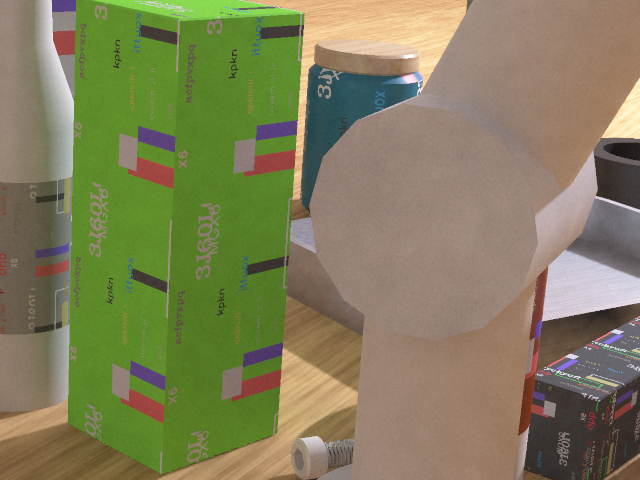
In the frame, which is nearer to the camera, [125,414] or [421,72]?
[125,414]

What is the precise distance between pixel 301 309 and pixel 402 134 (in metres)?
0.409

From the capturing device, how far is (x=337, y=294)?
0.833 metres

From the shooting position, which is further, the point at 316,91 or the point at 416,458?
the point at 316,91

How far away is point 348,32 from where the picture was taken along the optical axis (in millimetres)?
2061

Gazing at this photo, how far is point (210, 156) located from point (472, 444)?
0.181 meters

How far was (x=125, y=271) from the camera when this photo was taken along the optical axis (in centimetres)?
61.9

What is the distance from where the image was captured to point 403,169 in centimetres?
45.7

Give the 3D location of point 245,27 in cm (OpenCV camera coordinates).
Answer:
(-3.2, -9.0, 59.5)

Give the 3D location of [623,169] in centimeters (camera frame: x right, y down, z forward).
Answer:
(23.9, -5.5, 109.8)

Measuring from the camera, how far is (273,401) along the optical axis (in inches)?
26.29

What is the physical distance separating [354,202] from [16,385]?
0.275m

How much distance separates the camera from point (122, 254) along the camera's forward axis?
2.031 feet

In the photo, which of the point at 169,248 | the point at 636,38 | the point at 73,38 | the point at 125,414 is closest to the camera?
the point at 636,38

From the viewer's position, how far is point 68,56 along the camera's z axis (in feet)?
2.414

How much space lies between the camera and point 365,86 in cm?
101.6

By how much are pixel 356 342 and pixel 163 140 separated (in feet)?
0.841
